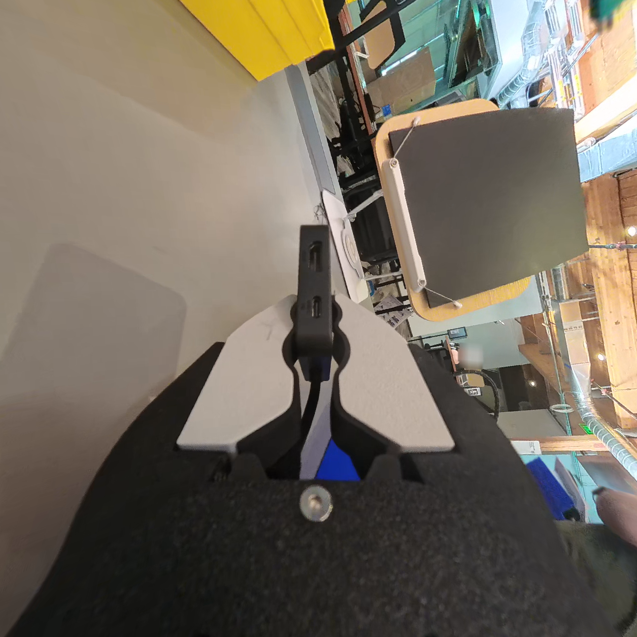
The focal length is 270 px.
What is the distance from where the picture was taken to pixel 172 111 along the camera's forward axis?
200 millimetres

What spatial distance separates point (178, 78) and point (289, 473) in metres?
0.335

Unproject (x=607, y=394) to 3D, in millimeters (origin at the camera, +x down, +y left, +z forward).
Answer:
(1243, -4704, 4343)

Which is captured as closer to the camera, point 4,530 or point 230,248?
point 4,530

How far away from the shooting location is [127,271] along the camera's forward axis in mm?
144

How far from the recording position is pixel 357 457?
7.3cm

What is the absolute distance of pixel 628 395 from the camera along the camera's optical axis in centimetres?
422.2

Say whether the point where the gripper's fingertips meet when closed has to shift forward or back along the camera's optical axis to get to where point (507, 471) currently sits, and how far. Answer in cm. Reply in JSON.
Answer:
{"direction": "back", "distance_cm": 8.5}

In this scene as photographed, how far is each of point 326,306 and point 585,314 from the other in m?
6.407

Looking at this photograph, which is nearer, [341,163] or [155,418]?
[155,418]

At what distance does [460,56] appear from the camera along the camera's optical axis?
4957 mm

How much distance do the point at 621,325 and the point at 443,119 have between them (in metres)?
5.736

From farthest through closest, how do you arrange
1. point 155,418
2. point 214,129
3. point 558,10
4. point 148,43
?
point 558,10 → point 214,129 → point 148,43 → point 155,418

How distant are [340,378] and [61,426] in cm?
11.5

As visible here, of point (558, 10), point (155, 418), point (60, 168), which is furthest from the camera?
point (558, 10)

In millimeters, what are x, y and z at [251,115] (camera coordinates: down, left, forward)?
(-240, 79, 316)

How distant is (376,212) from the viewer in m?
1.770

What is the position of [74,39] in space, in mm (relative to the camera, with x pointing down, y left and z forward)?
(-152, 133, 146)

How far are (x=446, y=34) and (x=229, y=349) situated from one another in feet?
24.561

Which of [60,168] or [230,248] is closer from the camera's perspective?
[60,168]

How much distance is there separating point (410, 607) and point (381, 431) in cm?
3.1

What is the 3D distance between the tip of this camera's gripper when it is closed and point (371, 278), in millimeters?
462

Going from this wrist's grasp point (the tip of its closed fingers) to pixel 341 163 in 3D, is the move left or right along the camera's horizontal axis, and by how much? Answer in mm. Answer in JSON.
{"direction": "right", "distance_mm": 316}

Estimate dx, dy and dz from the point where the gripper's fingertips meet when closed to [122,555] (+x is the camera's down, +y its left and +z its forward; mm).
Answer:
(48, 31, -101)

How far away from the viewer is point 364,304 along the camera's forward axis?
0.613 m

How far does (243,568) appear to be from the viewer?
41 millimetres

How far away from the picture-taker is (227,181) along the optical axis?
244 mm
